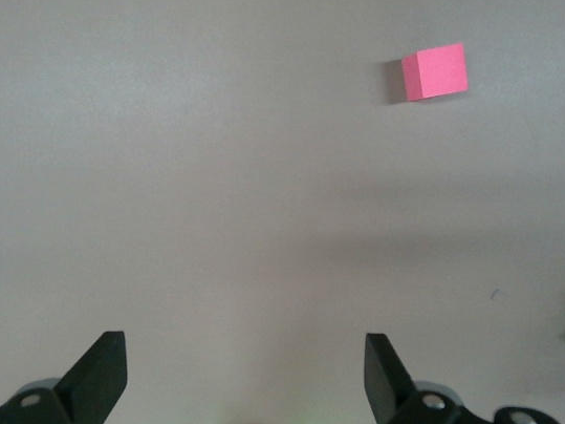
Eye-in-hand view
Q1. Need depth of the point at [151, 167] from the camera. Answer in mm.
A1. 589

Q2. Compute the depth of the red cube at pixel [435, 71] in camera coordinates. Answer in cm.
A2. 51.9

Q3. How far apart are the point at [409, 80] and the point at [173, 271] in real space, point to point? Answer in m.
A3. 0.442

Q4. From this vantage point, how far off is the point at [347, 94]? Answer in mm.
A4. 578

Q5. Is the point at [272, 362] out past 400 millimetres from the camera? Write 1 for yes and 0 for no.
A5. 1

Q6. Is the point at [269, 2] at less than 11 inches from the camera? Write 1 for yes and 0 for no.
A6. 0

